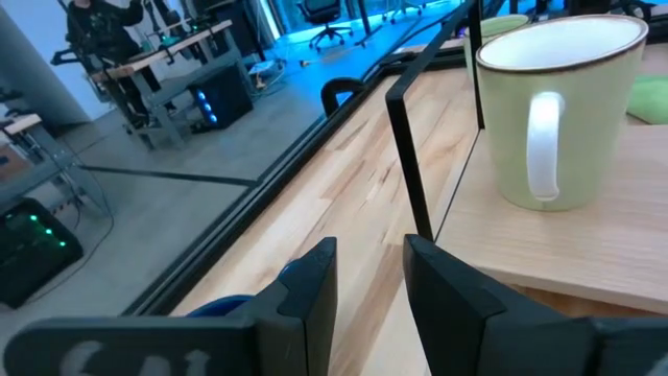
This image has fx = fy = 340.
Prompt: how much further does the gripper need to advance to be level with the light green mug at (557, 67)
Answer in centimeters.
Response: 10.9

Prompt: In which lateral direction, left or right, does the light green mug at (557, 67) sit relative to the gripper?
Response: right

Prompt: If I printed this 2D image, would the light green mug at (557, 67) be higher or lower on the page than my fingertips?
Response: higher

